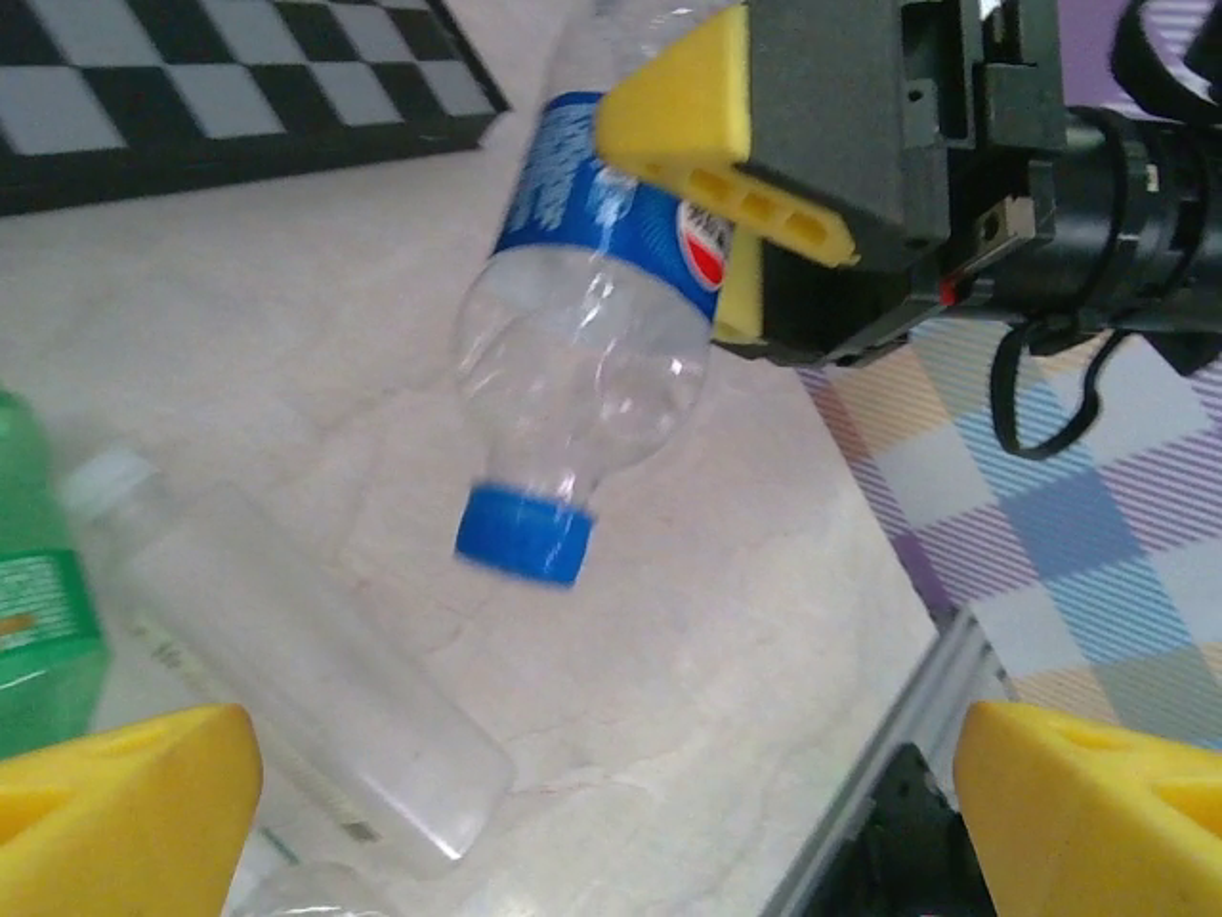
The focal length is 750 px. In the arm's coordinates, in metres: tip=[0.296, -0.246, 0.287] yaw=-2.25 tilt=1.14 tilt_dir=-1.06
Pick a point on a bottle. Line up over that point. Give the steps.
Bottle: pixel (583, 365)
Going straight down, the gripper lands at: (149, 859)
Offset right in the image: about 0.017 m
Offset up in the image: about 0.087 m
Image right, in the arm's axes = (cos(yaw), sin(yaw)) = (cos(-2.25), sin(-2.25)) = (-0.628, -0.778)
Image up, in the arm's axes = (-sin(yaw), cos(yaw)) = (0.778, -0.628)
Move = offset right * image right + offset up * image up = 0.017 * (-0.628, -0.778) + 0.087 * (0.778, -0.628) = (0.057, -0.068) m
Goal = tip + move = (0.296, -0.246) + (0.057, -0.068) = (0.353, -0.314) m
Length of the move = sqrt(0.057^2 + (-0.068)^2) = 0.089 m
Lined up before the move (within 0.02 m)? 0.089 >= 0.02, so no
